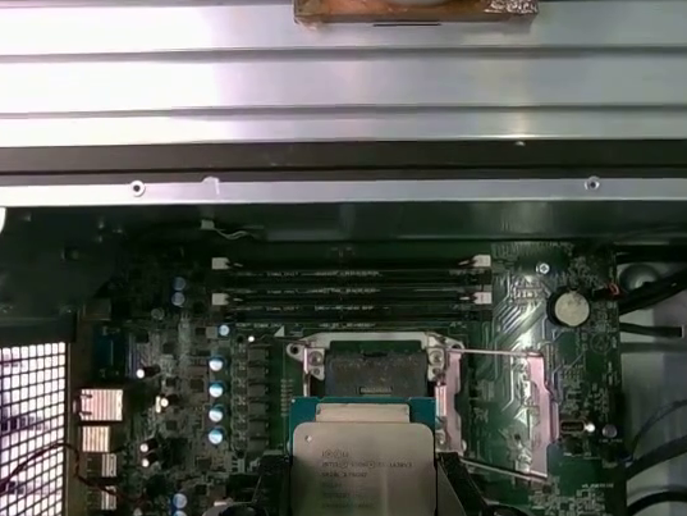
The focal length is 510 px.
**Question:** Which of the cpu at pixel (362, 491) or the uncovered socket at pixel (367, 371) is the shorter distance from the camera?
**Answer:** The cpu

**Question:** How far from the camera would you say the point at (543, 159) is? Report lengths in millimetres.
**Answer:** ~153mm

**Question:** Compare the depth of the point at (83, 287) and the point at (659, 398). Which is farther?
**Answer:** The point at (659, 398)

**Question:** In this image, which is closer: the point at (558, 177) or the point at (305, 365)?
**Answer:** The point at (558, 177)

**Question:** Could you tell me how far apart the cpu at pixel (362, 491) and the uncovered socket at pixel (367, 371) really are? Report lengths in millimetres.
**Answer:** ~143mm

